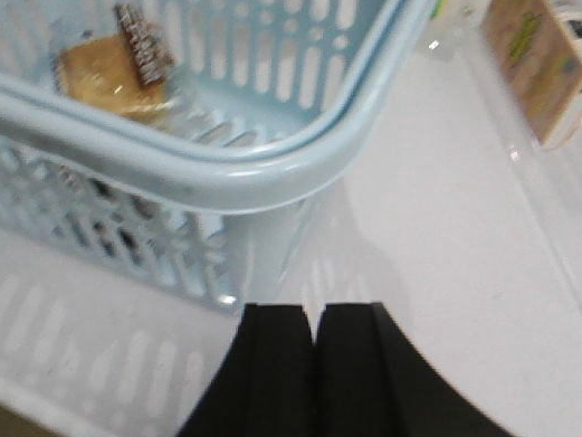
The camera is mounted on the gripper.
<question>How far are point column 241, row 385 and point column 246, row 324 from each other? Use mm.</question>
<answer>~19 millimeters</answer>
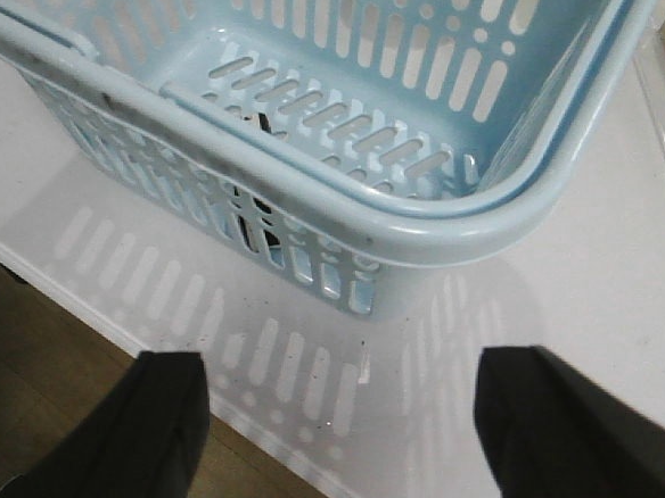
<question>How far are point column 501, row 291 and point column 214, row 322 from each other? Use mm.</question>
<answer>~189 millimeters</answer>
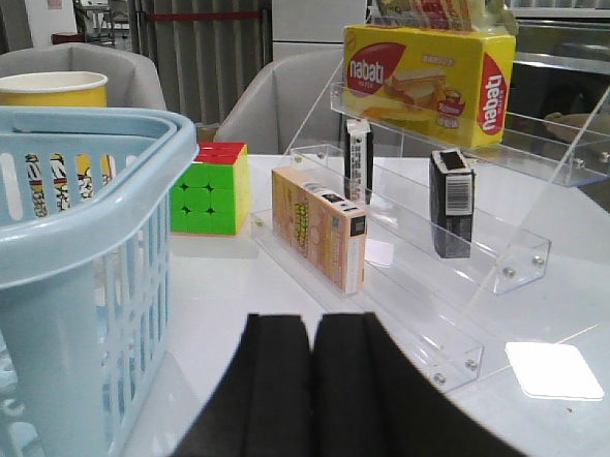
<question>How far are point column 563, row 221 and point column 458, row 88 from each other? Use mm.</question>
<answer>~329 millimeters</answer>
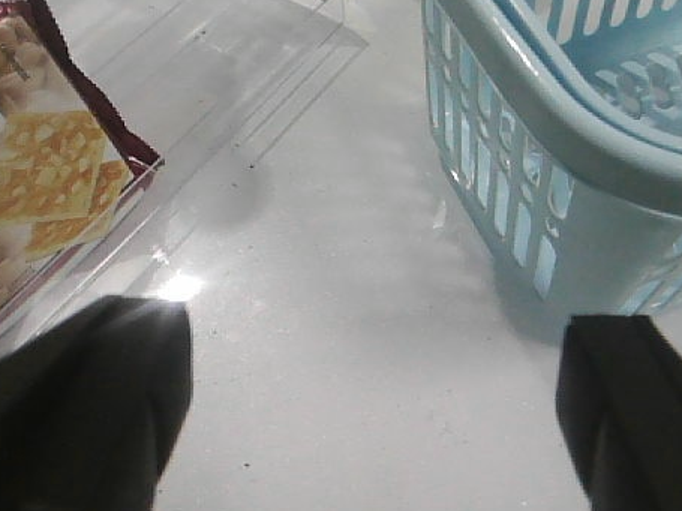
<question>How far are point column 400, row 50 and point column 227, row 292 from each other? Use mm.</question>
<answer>~203 millimeters</answer>
